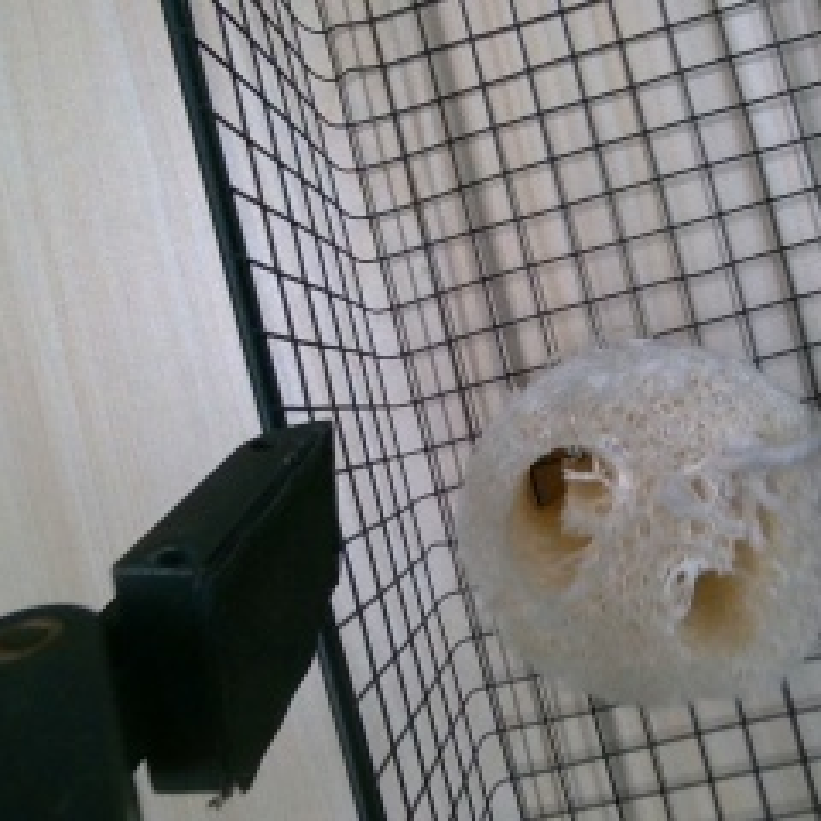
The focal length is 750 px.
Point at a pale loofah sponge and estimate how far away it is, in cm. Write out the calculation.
Location: (655, 538)
Edges: (653, 343), (653, 702)
Size in the image = 702 − 343 = 359 px
True size ≈ 6.0 cm
Distance = focal length × true size / size in the image = 750 × 6.0 / 359 = 12.5 cm
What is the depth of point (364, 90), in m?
0.204
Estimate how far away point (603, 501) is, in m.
0.121
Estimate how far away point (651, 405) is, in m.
0.114
